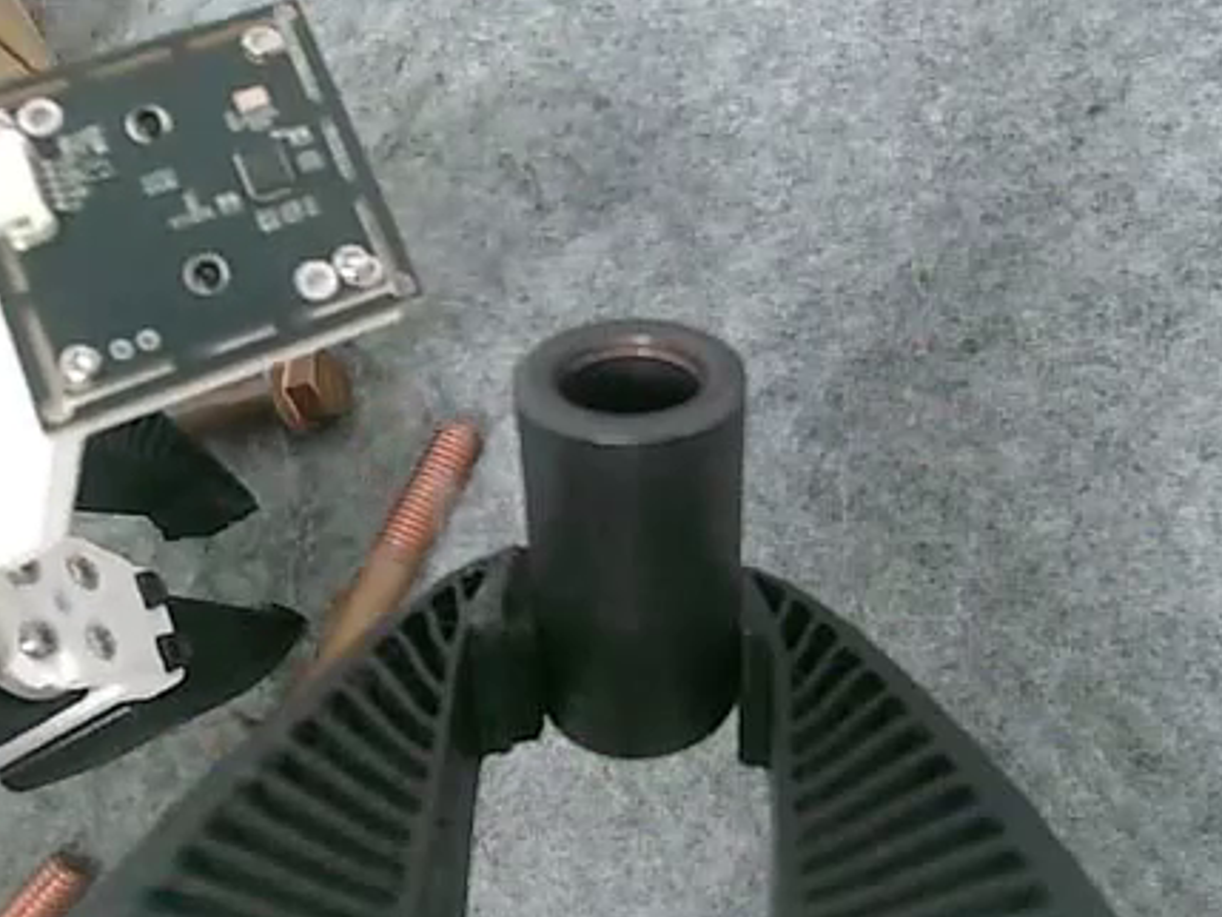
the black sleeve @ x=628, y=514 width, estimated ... 20 millimeters.
